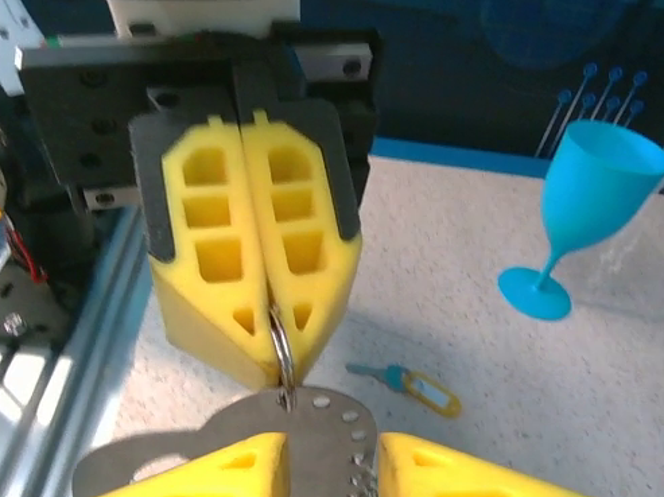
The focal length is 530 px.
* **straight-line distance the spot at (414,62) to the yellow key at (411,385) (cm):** 44.7
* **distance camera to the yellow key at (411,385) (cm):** 40.6
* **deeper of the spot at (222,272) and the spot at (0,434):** spot at (0,434)
